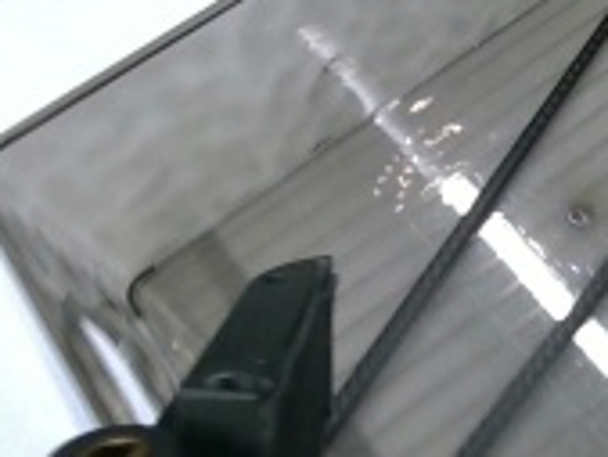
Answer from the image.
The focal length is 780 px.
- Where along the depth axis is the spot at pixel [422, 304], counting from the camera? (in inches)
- I'd estimate 9.2 in.
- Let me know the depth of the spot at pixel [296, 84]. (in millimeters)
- 242 mm from the camera.
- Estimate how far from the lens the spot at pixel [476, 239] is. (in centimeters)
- About 23.8 cm.
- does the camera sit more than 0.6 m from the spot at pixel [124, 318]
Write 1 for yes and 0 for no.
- 0
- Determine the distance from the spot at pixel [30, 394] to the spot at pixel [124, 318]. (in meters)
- 0.043 m or so.
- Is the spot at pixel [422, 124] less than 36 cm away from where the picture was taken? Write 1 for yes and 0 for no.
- 1
